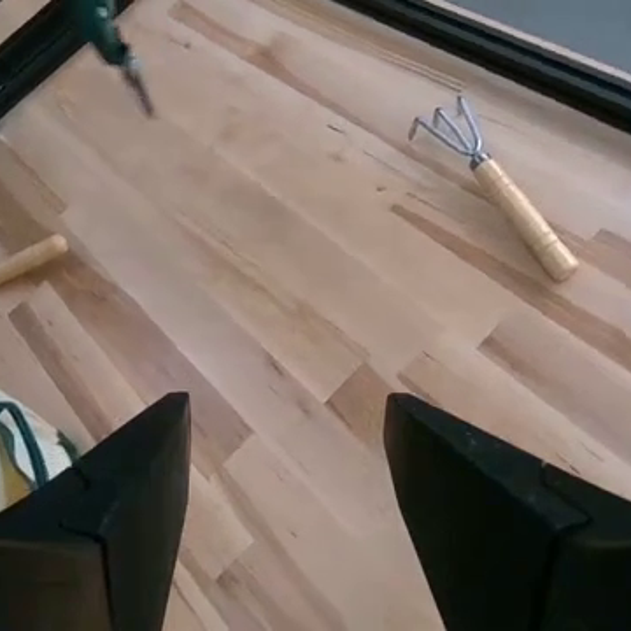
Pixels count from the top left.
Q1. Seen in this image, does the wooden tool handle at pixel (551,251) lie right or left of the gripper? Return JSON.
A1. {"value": "right"}

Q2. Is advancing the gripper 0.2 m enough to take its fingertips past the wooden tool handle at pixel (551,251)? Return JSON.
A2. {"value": false}

